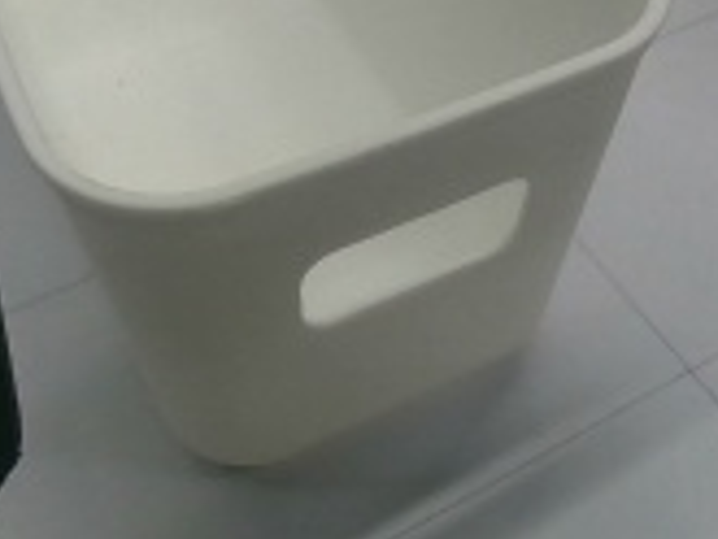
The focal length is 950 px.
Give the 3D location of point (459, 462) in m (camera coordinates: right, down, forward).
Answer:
(0.021, 0.041, 0.197)

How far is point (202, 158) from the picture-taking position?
9.74 inches

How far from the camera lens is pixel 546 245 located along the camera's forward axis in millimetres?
171

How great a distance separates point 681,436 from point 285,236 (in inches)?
4.49

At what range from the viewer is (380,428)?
0.666ft

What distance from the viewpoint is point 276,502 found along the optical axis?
0.193 m

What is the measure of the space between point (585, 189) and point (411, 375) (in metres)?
0.054

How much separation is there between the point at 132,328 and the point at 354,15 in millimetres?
138

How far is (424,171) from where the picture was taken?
13.2 centimetres

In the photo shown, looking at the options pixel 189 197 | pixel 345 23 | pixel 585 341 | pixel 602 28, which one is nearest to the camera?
pixel 189 197

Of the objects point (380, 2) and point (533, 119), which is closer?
point (533, 119)

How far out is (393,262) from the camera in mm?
227

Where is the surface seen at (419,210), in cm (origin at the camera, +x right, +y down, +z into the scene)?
(0.9, -0.8, 14.0)

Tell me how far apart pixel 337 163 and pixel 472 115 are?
0.019 metres

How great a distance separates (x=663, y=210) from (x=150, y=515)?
14.4cm

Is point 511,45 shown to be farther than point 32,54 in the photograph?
No

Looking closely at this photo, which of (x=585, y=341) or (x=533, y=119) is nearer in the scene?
(x=533, y=119)

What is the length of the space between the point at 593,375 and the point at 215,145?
0.371ft

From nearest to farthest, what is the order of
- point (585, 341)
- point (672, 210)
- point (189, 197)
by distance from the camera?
point (189, 197) < point (585, 341) < point (672, 210)

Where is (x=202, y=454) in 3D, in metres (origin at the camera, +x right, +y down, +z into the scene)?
(-0.031, 0.037, 0.188)

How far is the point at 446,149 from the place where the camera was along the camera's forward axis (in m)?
0.130

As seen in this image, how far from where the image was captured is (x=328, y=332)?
0.158 metres

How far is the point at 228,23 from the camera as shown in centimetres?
27.7
